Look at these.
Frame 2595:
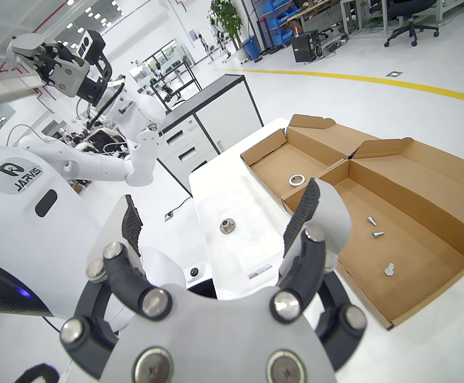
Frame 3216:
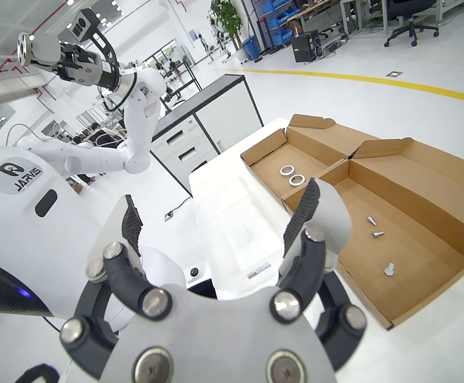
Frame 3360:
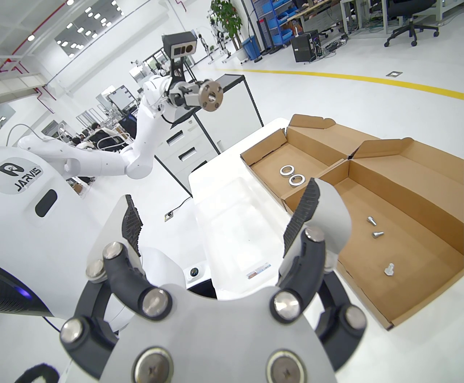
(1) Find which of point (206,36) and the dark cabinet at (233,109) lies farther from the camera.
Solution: Point (206,36)
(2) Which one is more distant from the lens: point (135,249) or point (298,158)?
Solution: Point (298,158)
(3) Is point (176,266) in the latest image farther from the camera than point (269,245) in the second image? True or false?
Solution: True
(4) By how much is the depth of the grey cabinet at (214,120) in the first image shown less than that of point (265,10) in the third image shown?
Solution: 2.38 m
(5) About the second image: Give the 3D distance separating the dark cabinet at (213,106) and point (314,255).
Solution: 1.00 m
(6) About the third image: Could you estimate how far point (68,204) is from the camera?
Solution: 0.36 m
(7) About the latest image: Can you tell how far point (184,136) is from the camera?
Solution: 1.01 m
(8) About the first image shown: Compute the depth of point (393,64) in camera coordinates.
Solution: 1.89 m
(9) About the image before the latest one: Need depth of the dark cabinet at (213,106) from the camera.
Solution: 0.95 m
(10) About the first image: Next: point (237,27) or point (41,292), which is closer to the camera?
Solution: Point (41,292)
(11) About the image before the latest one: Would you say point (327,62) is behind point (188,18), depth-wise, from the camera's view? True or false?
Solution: False
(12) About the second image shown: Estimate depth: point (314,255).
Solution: 0.07 m
